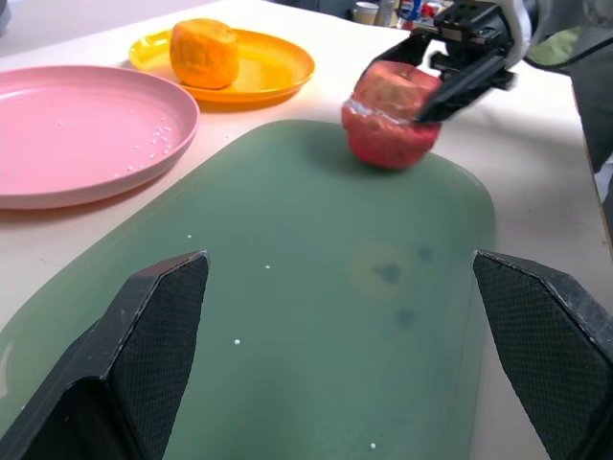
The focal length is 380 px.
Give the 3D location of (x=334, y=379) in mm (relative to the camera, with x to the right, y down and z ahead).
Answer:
(12, 66, 168)

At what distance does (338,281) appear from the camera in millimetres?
212

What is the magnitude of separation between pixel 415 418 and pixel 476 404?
30 mm

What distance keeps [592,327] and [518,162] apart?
1.070 feet

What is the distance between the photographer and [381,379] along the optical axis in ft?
0.559

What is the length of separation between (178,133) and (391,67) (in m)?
0.175

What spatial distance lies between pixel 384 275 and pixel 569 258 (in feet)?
0.447

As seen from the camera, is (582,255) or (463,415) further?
(582,255)

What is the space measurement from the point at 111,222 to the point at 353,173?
0.570ft

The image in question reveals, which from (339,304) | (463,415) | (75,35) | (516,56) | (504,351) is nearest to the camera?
(504,351)

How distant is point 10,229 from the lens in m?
0.218

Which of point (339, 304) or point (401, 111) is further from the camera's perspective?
point (401, 111)

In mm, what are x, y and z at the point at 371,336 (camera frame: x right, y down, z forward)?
(31, 52, 187)

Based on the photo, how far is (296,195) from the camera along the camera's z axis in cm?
26.8

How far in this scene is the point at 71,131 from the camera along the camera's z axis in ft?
0.968

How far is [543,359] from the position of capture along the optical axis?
0.073 meters

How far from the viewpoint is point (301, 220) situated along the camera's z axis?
248 mm

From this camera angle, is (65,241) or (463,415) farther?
(65,241)

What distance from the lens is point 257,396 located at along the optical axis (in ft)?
0.516

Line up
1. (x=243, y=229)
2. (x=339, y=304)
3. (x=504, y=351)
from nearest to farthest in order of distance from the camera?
1. (x=504, y=351)
2. (x=339, y=304)
3. (x=243, y=229)

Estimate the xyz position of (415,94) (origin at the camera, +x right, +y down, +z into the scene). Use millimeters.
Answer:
(74, -95, 260)

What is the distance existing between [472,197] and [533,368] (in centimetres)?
23.4

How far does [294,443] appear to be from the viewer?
0.479 ft
